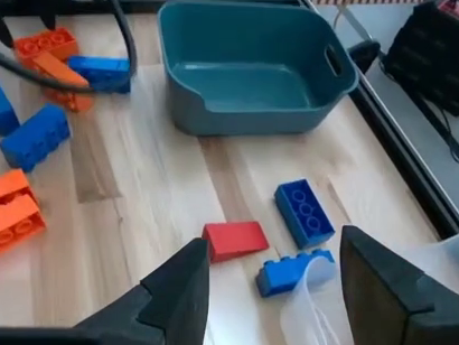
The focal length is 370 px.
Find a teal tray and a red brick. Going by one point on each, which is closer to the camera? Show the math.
Teal tray: at (246, 71), depth ≈ 48.0 cm
Red brick: at (236, 240), depth ≈ 32.9 cm
Depths: 32.9 < 48.0
Closer: red brick
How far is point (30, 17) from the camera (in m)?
0.464
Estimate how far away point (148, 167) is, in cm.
37.4
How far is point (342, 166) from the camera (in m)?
0.422
